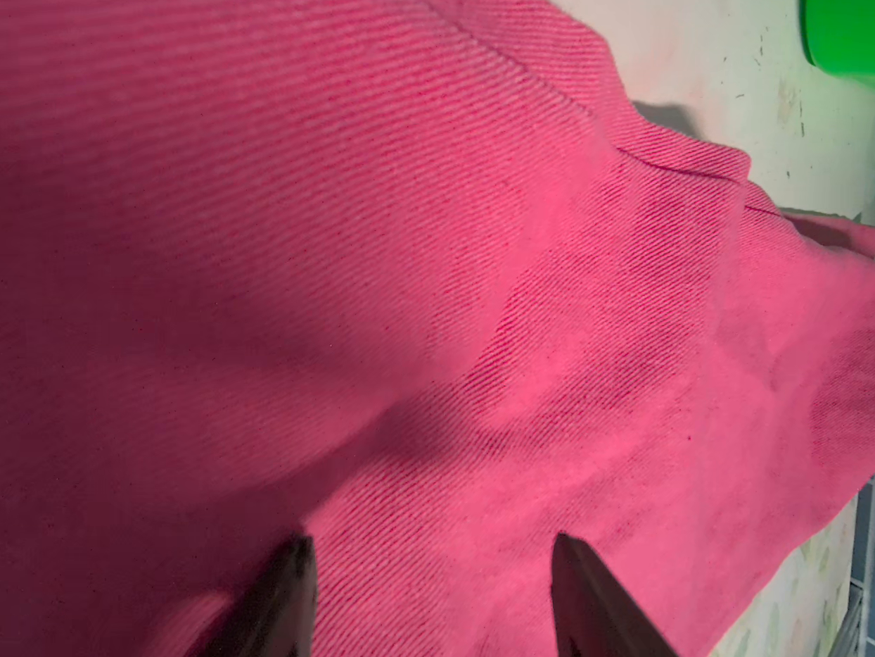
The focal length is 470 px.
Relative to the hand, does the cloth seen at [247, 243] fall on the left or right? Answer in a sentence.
To center on the cloth seen at [247, 243], the arm must translate left.
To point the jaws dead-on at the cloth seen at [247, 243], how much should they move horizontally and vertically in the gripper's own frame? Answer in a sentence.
The in-plane displacement from the gripper axis to the cloth seen at [247, 243] amounts to 30 mm to the left and 58 mm up.
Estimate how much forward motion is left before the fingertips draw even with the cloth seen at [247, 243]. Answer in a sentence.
Depth-wise, along the approach, the cloth seen at [247, 243] lies in front of the fingers by 8 mm.
